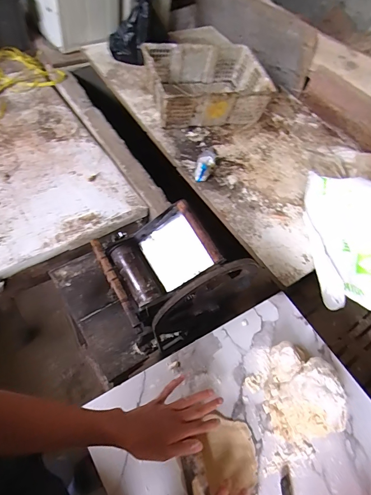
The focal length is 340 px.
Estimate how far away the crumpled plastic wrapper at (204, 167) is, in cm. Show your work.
Edge pixels: (209, 149), (202, 182)
Physical size ≈ 12.0 cm
Size in pixels = √((209 − 202)² + (182 − 149)²) = 34 px
Distance from the camera = focal length × physical size / size in pixels = 340 × 12.0 / 34 = 120.0 cm
